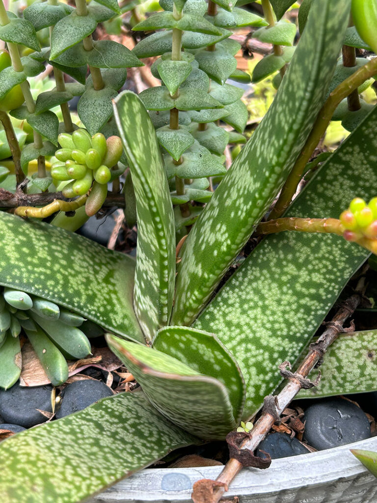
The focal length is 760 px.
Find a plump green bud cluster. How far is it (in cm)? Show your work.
Location: (85, 160)
Endpoints: (57, 180), (118, 136)
Size in the image = √((118 − 57)² + (180 − 136)²) = 75 px
True size ≈ 3.7 cm
Distance = focal length × true size ÷ size in the image = 760 × 3.7 ÷ 75 = 37.5 cm
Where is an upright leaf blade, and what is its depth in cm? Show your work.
Location: (148, 215)
Endpoints: (132, 93), (152, 336)
Size in the image = √((152 − 132)² + (336 − 93)²) = 244 px
True size ≈ 11.2 cm
Distance = focal length × true size ÷ size in the image = 760 × 11.2 ÷ 244 = 34.9 cm
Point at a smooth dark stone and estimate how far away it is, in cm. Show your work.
Location: (335, 424)
Endpoints: (305, 426), (368, 421)
Size in the image = √((368 − 305)² + (426 − 421)²) = 63 px
True size ≈ 3.2 cm
Distance = focal length × true size ÷ size in the image = 760 × 3.2 ÷ 63 = 38.6 cm
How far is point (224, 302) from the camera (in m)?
0.375
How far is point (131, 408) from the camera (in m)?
0.365
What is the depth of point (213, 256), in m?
0.364
